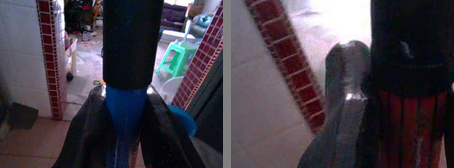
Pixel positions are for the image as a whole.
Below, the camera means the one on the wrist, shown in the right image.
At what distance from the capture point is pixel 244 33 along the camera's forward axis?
733 mm

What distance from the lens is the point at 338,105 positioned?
0.078 m

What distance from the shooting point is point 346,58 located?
99mm

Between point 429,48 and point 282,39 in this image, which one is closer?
point 429,48

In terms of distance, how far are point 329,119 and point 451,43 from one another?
0.111 feet

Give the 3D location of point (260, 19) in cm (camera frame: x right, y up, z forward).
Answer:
(-17.6, 14.1, 71.8)

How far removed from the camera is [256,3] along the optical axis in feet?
2.287

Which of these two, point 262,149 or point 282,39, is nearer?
point 282,39

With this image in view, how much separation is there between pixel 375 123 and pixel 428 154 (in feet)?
0.082

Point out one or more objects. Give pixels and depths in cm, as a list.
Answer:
- red dustpan handle [409, 149]: 8.9 cm

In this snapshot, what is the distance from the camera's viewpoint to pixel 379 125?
0.086m

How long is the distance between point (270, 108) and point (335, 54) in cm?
77.5

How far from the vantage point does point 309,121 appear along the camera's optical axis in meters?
0.907

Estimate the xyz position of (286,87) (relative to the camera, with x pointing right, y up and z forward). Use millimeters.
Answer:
(-139, -7, 836)

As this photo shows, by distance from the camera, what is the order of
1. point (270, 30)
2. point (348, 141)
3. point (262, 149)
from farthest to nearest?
point (262, 149) → point (270, 30) → point (348, 141)

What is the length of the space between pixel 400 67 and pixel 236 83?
764 millimetres

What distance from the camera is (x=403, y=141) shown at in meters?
0.088

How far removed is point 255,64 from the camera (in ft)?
2.558
